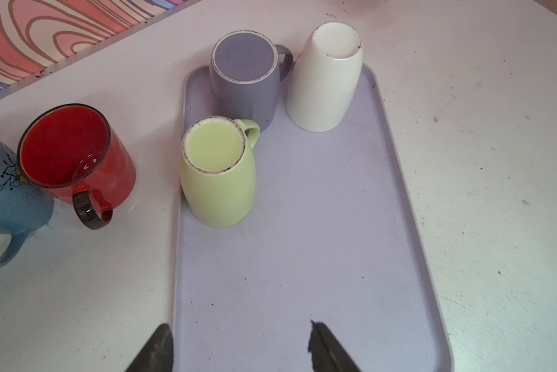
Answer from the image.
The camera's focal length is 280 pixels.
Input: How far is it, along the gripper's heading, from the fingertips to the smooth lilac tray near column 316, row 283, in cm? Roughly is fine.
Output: Roughly 16 centimetres
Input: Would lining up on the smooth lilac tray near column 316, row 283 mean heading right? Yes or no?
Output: Yes
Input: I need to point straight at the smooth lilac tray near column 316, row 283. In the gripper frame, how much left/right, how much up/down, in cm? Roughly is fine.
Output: Right: 8 centimetres, then down: 14 centimetres
